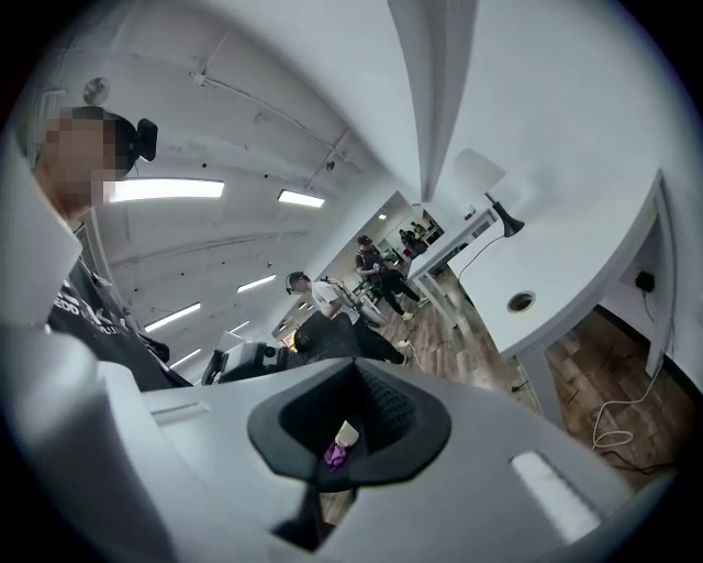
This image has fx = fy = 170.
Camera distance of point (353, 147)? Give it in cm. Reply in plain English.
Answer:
Point (353, 147) appears at a camera distance of 276.9 centimetres.
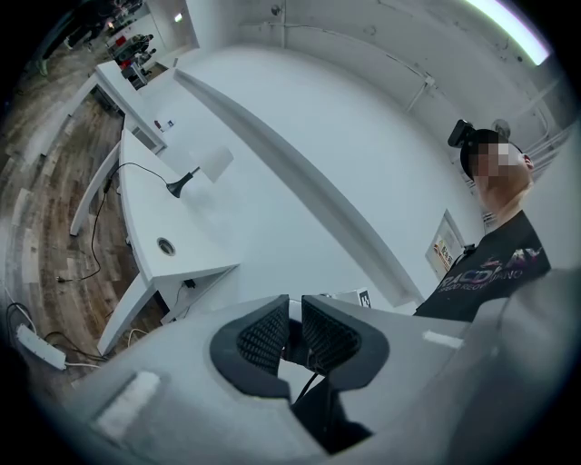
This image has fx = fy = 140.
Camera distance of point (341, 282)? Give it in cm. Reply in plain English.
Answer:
Point (341, 282) appears at a camera distance of 78.6 centimetres.
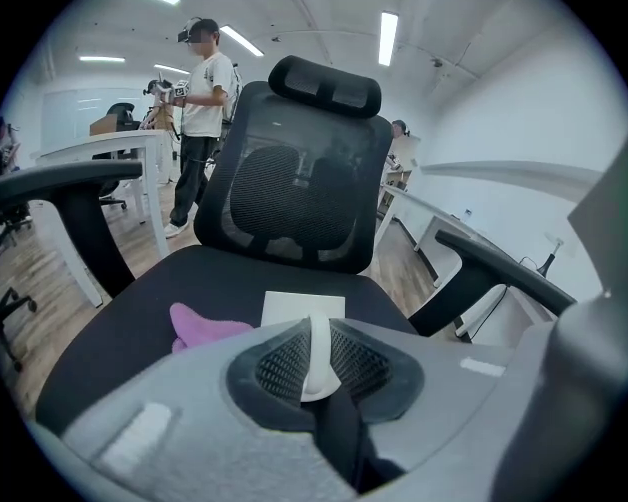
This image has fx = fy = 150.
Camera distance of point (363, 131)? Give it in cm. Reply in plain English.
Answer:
Point (363, 131) appears at a camera distance of 37.1 centimetres.
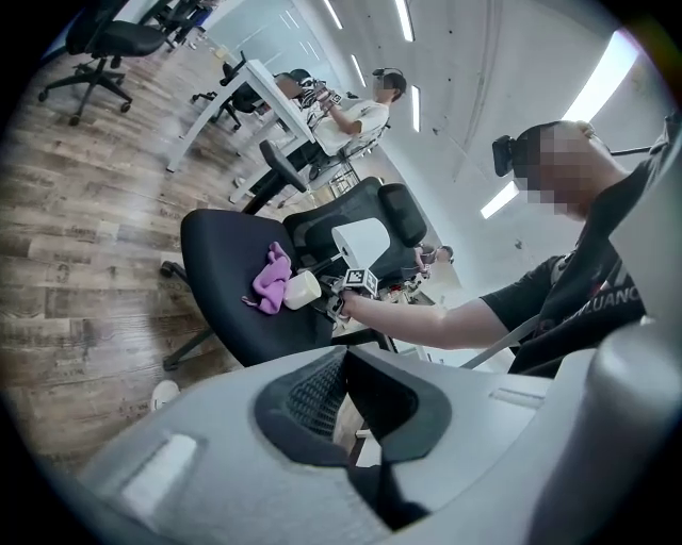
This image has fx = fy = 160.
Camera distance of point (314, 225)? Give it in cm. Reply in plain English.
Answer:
Point (314, 225) appears at a camera distance of 69.9 centimetres.
